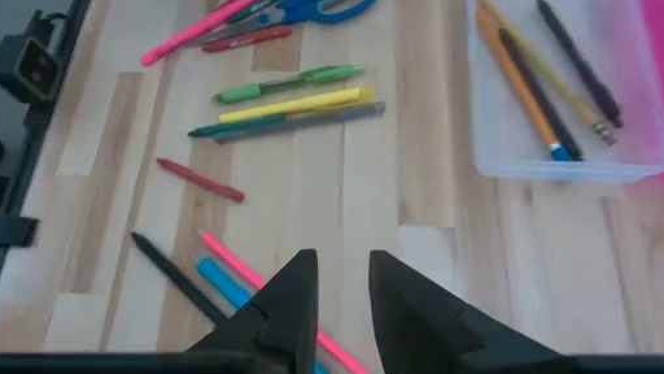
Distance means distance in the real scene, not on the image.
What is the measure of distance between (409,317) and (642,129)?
34.8 centimetres

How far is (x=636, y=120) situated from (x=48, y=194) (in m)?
0.487

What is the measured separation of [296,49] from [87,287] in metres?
0.276

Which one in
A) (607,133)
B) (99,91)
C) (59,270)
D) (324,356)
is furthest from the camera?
(99,91)

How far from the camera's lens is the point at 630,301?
1.010ft

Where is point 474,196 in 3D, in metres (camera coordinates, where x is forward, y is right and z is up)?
(0.340, 0.111, -0.008)

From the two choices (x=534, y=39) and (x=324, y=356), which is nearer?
(x=324, y=356)

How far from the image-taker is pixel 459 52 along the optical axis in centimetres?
39.6

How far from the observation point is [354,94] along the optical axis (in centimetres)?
36.8

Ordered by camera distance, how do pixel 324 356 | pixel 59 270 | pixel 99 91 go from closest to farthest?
pixel 324 356 < pixel 59 270 < pixel 99 91

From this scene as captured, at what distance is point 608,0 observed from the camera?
1.296 ft

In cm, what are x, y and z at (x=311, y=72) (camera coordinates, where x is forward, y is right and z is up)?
(38.3, -1.9, 10.4)

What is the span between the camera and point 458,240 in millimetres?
326

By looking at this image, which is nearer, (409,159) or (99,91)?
(409,159)

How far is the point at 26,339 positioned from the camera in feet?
0.986

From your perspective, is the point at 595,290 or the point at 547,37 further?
the point at 547,37

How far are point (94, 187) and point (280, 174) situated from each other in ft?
0.535

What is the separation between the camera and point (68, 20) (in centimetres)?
42.4

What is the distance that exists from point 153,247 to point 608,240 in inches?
13.66

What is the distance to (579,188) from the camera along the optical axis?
1.121 feet

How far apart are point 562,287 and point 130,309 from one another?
320 millimetres

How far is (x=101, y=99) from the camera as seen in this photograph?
38.5 cm

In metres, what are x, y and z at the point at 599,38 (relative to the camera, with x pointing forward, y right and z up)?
(0.393, 0.239, 0.133)
